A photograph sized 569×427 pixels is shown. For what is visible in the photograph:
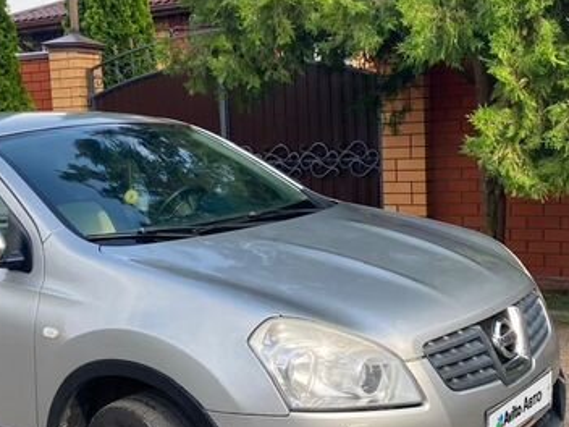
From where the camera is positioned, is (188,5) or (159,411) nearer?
(159,411)

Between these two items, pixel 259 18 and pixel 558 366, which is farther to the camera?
pixel 259 18

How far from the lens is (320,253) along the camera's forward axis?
336 cm

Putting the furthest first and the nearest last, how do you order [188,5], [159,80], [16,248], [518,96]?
1. [159,80]
2. [188,5]
3. [518,96]
4. [16,248]

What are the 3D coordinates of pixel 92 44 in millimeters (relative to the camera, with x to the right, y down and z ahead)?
(-1952, -1720, 9681)

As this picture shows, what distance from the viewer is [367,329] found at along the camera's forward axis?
112 inches

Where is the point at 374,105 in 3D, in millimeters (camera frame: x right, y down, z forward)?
(706, -846, 7510)

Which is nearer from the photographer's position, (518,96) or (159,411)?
(159,411)

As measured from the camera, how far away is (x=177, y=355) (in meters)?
2.87

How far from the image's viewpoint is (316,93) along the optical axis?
319 inches

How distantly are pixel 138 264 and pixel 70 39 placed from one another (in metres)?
6.82

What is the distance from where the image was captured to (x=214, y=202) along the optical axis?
393cm

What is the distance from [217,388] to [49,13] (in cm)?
1690

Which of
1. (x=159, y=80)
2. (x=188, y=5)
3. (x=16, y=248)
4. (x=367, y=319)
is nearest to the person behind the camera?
(x=367, y=319)

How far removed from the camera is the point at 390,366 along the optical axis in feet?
9.23

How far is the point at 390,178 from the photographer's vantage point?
7664 millimetres

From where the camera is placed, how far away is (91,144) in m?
4.00

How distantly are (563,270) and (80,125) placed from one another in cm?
450

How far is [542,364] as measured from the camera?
3393 millimetres

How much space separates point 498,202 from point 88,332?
4539 millimetres

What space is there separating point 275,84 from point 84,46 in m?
3.10

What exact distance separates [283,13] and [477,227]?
8.71 feet

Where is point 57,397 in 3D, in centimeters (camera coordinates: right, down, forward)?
(-78, 63, 323)
